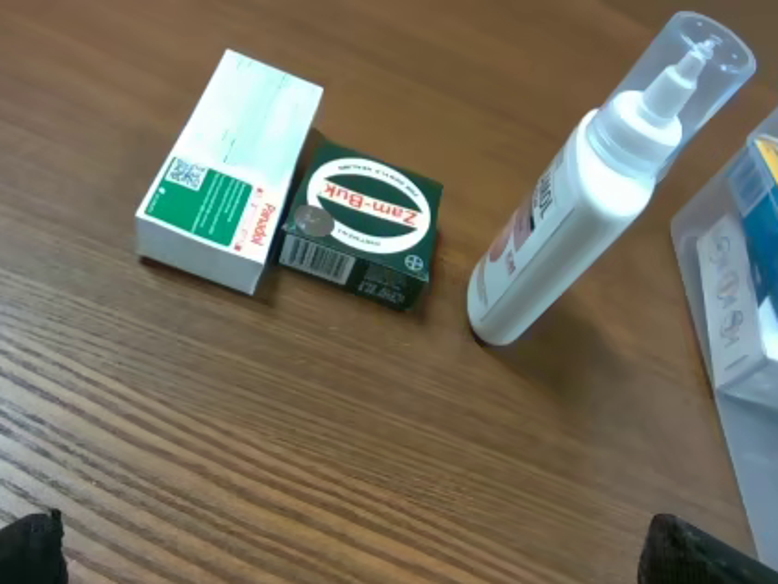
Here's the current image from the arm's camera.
1. If the picture stays fixed, which way must the frame move to put the white spray bottle at [595, 187] in the centre, right or left?
A. right
B. left
A
2. To find the white-and-green box at [213, 204] in a copy of this photo flipped top-to-bottom, should you look on the left or right?
A. left
B. right
A
3. Would turning the camera right swing it toward or away from the white-and-green box at [213, 204]?
A. away from
B. toward
A
